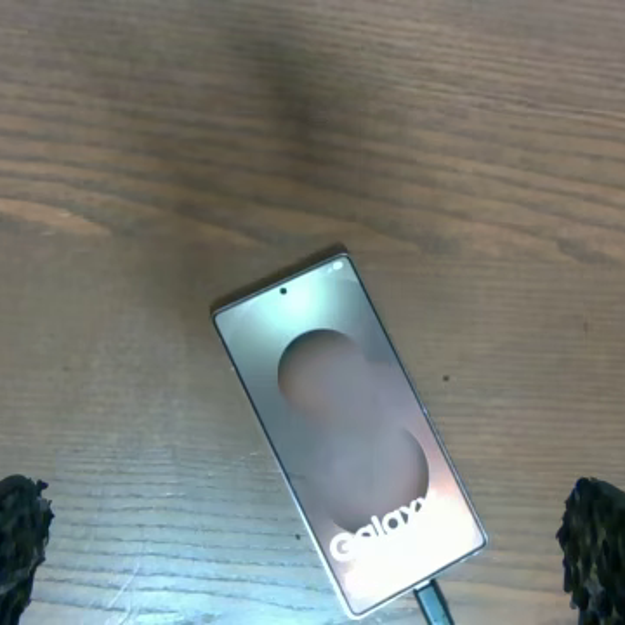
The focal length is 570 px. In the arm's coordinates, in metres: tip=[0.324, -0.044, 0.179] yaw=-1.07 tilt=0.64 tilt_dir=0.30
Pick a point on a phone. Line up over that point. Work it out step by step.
Phone: pixel (365, 462)
Where the gripper would land: (252, 443)
Gap right in the image ≈ 0.054 m
Gap up in the image ≈ -0.008 m
Image right, in the arm's axes = (cos(yaw), sin(yaw)) = (cos(-1.07), sin(-1.07)) = (0.480, -0.877)
Image up, in the arm's axes = (-sin(yaw), cos(yaw)) = (0.877, 0.480)
Move = gap right · image right + gap up · image up = 0.054 · (0.480, -0.877) + (-0.008) · (0.877, 0.480) = (0.019, -0.051) m
Goal = tip + move = (0.324, -0.044) + (0.019, -0.051) = (0.343, -0.095) m
Distance to move = √(0.019² + (-0.051)²) = 0.054 m
Lined up already (within 0.02 m)? 0.054 ≥ 0.02, so no
